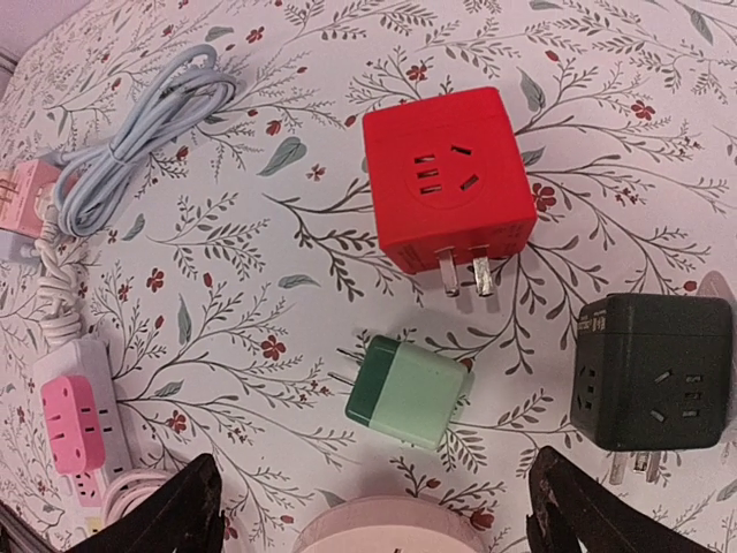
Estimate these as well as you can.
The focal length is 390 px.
After the wrist spins the camera half a turn around its viewing axis, where would the green plug @ (408,386) be relative to the black socket block @ (653,354): right or left?
a. left
b. right
b. right
Would pushing the green plug @ (408,386) to the left, as seen from the camera, move it toward the black socket block @ (653,354)?
a. no
b. yes
a. no
Would a stick that only spans the distance from the camera to the green plug @ (408,386) be long enough to touch the black socket block @ (653,354) from the camera?
a. no
b. yes
b. yes
If the only one of the black socket block @ (653,354) and the green plug @ (408,386) left unmoved is the one nearest the lens, is the green plug @ (408,386) left unmoved?
a. no
b. yes
a. no
